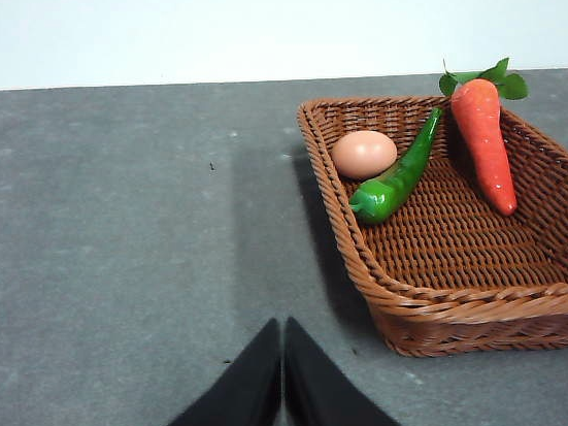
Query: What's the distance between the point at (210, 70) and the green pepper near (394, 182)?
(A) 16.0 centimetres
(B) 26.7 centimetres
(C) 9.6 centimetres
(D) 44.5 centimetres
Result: D
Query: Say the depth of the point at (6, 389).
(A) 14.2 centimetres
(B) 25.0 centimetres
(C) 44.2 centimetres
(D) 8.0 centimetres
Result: B
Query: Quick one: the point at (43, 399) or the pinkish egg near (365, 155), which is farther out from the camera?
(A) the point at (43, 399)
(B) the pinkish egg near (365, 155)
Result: B
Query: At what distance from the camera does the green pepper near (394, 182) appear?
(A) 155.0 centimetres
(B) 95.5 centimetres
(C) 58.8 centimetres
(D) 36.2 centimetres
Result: D
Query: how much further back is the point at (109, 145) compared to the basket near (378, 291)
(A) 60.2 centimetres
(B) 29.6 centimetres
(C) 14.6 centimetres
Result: B
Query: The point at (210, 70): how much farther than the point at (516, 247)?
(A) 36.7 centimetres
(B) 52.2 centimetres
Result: A
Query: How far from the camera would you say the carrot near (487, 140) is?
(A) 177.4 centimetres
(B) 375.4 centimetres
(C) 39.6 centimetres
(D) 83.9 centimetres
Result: C
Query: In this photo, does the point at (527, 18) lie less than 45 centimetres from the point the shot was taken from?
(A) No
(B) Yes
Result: A
